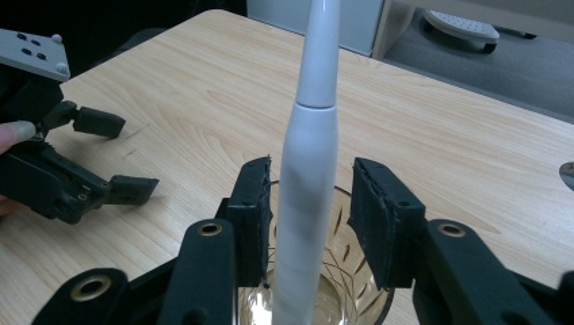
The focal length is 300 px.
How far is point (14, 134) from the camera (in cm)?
17.3
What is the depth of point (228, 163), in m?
0.283
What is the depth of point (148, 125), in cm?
31.6
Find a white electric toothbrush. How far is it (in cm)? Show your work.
Position in the image: (312, 137)
Edges: (282, 160), (334, 165)
Apparent size = √((334 - 282)² + (165 - 160)²) = 52 px
Real size ≈ 1.7 cm
Depth = focal length · real size / apparent size = 300 · 1.7 / 52 = 9.8 cm
